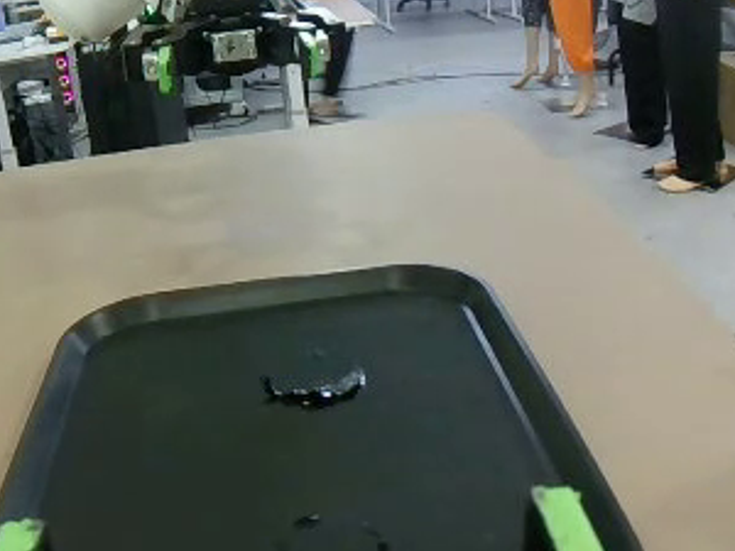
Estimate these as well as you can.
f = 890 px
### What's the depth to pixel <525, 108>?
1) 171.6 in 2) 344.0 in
1) 171.6 in

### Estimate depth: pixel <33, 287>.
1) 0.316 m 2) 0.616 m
2) 0.616 m

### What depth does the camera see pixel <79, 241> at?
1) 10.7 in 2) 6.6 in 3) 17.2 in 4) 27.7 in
4) 27.7 in

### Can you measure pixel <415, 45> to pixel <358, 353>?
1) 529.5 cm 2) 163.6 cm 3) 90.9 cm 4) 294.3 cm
1) 529.5 cm

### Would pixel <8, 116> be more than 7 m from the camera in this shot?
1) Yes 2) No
2) No

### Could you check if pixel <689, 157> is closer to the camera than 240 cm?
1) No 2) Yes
1) No

